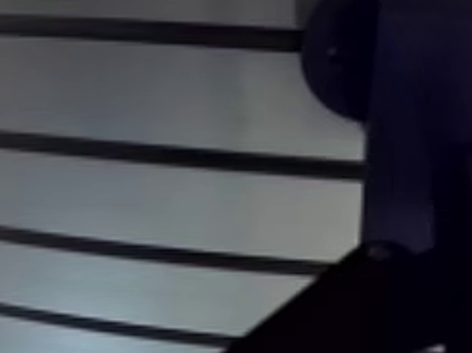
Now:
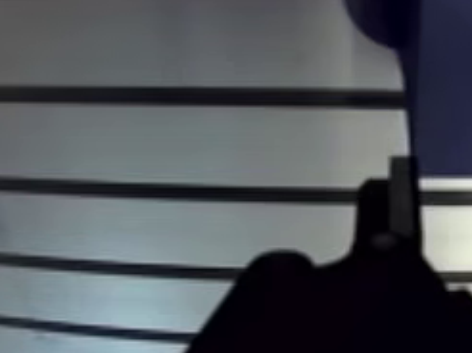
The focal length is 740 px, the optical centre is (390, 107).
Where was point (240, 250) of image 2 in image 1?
[180, 312]
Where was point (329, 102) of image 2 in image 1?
[275, 168]
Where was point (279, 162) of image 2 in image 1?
[220, 227]
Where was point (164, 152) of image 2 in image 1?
[98, 207]
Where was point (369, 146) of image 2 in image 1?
[318, 217]
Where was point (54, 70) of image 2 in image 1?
out of view
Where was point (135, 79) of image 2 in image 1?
[67, 129]
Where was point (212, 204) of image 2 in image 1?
[149, 264]
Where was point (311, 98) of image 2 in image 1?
[256, 162]
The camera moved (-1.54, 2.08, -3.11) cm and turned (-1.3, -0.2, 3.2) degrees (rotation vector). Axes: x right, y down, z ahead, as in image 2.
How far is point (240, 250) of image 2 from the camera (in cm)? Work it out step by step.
Same point in image 1: (180, 312)
Lens distortion: too large to triangulate
Depth by eye ~ 33.9 cm
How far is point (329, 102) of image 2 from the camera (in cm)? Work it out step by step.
Same point in image 1: (275, 168)
Lens distortion: small
Corrected for the turn = (275, 168) rotated by (1.3, 0.2, -3.2) degrees = (281, 157)
Disparity in y = 157 - 102 = 55 px
Pixels from centre = 157 - 107 = 50 px
Depth = (focal length * move down - pixels from centre * move ahead) / disparity = (740 * 2.08 - 50 * (-3.11)) / 55 = (1539.2 - (-155.5)) / 55 = 1694.7 / 55 = 30.8 cm
